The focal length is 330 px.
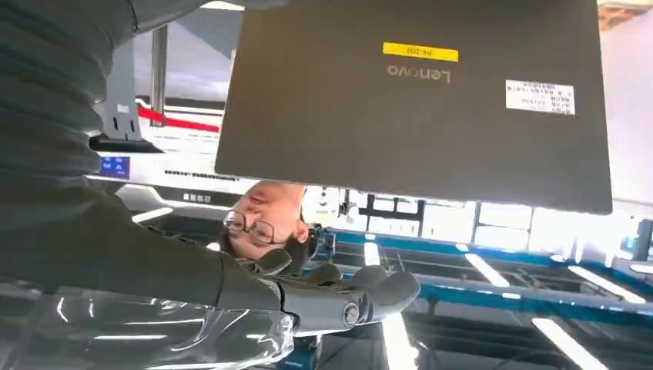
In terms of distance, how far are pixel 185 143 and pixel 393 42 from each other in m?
7.78

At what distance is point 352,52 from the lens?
33.0 cm

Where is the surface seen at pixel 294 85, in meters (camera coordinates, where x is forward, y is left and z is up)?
(0.322, 0.031, 0.098)

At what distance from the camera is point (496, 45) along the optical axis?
332 mm

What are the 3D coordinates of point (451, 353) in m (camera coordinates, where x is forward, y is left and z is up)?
(3.575, -1.352, -1.788)

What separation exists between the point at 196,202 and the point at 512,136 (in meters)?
8.04

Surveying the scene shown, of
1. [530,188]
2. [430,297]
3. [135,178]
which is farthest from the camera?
[135,178]

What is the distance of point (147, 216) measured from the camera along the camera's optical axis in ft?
23.61

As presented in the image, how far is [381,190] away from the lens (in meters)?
0.30

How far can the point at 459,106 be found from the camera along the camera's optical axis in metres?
0.32

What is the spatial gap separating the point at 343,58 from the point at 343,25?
0.128ft

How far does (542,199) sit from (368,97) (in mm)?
183

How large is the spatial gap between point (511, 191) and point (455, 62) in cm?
13.6

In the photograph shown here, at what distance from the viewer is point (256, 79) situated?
32.4 centimetres

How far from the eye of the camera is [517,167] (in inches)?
11.94

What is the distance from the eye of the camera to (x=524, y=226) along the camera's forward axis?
23.134 ft

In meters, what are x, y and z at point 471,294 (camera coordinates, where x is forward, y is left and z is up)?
(4.475, -1.959, -1.434)

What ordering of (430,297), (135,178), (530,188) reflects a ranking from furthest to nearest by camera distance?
(135,178) → (430,297) → (530,188)

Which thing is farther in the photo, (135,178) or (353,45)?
(135,178)

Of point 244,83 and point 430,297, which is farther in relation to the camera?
point 430,297

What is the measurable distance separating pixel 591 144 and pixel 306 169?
0.880 ft

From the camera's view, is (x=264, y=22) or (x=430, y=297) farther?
(x=430, y=297)

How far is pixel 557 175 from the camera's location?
11.88 inches
